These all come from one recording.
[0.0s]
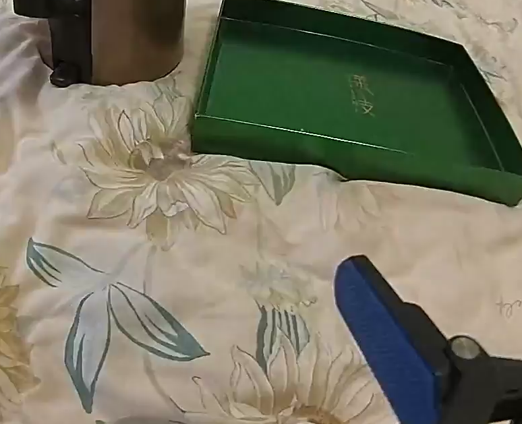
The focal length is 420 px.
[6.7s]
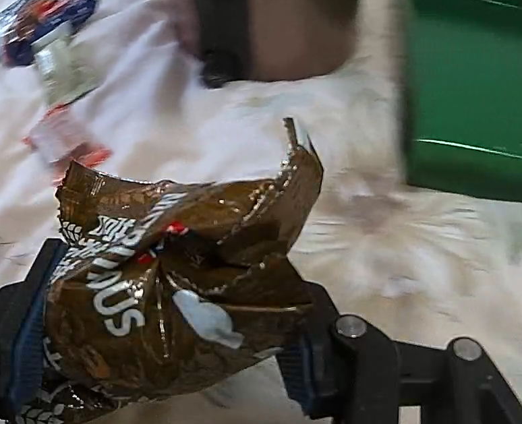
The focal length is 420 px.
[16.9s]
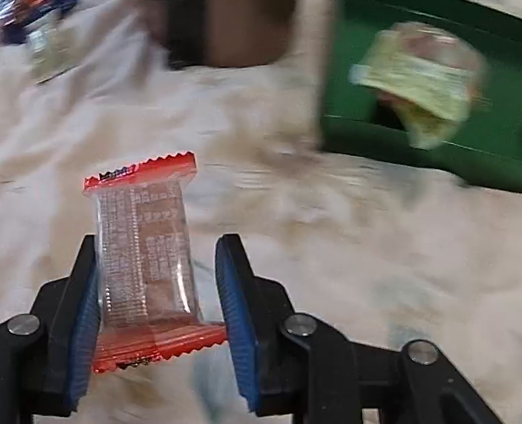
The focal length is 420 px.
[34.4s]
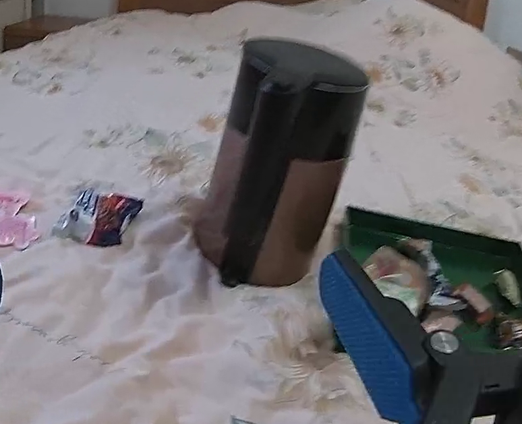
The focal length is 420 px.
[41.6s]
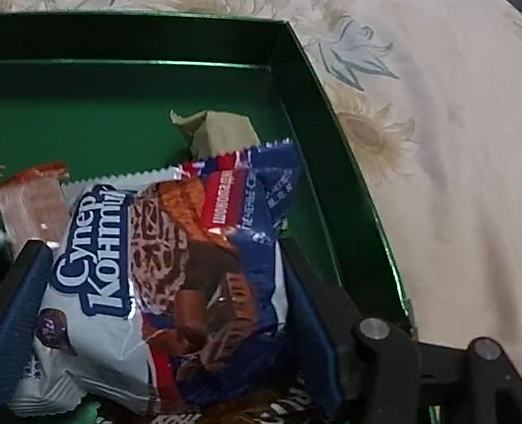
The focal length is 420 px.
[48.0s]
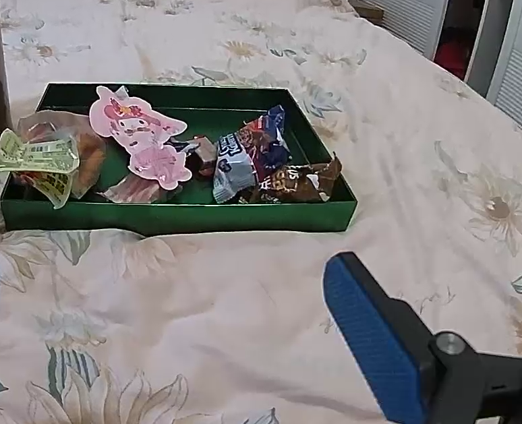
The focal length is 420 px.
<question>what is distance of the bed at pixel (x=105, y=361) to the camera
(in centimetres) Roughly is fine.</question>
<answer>About 23 cm.</answer>
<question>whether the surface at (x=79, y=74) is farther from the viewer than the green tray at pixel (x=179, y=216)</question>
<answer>Yes.</answer>
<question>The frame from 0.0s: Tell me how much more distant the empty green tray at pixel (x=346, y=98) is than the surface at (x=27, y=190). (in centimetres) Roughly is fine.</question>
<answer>About 14 cm.</answer>
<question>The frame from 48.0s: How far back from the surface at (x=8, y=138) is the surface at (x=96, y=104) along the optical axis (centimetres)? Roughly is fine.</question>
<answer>About 7 cm.</answer>
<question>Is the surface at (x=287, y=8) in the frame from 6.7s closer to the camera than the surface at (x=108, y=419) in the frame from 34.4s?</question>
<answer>Yes.</answer>
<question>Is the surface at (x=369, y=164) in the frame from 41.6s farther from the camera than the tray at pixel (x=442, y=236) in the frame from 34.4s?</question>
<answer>No.</answer>
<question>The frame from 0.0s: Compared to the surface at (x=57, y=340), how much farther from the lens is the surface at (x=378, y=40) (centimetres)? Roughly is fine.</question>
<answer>About 25 cm.</answer>
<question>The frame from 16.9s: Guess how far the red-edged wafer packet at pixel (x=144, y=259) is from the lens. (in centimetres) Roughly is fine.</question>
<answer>About 10 cm.</answer>
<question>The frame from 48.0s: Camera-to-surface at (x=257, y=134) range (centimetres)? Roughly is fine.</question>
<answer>About 37 cm.</answer>
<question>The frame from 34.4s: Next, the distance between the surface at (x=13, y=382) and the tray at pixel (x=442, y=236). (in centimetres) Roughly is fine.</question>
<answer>About 54 cm.</answer>
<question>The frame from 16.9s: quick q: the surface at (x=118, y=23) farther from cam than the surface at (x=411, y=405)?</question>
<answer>Yes.</answer>
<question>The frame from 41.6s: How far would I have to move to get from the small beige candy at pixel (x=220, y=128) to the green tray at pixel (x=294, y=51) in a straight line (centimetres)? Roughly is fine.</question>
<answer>About 7 cm.</answer>
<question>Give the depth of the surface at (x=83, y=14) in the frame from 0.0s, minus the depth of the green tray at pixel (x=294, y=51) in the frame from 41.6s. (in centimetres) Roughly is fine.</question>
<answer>6 cm.</answer>
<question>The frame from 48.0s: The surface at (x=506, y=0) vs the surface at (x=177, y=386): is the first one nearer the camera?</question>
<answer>No.</answer>
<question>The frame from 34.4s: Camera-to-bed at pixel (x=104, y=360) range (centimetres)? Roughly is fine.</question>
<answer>About 31 cm.</answer>
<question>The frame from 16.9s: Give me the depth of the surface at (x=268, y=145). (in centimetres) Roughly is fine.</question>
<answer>About 27 cm.</answer>
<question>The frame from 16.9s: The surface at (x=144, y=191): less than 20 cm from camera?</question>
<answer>Yes.</answer>
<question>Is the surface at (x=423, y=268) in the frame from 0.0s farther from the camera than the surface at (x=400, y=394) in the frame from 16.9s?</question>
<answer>Yes.</answer>
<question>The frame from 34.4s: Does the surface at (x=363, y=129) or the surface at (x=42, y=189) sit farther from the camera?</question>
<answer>The surface at (x=363, y=129).</answer>
